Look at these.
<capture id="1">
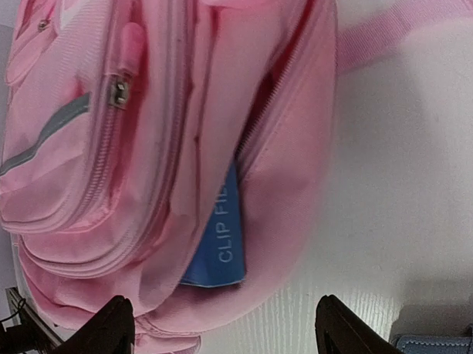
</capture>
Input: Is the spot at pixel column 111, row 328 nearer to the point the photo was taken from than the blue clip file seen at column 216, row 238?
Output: Yes
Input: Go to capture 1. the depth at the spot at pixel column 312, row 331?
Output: 14.0 centimetres
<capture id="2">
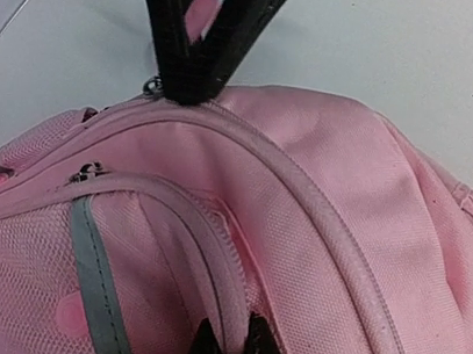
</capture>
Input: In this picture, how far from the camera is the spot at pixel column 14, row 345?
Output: 13.9 centimetres
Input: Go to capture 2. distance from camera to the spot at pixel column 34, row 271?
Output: 13.9 centimetres
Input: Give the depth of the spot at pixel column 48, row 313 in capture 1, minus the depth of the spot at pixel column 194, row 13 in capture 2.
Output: 2.3 centimetres
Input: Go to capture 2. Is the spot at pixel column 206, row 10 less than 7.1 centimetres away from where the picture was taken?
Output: No
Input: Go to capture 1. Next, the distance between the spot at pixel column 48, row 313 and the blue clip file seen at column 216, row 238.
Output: 16.5 centimetres
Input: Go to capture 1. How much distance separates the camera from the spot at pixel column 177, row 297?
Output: 14.0 centimetres
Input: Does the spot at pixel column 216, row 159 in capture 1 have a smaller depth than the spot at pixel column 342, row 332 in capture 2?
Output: No
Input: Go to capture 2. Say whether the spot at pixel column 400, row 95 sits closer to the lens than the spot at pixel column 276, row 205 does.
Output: No
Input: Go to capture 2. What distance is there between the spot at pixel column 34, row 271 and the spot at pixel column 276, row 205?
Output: 10.0 centimetres
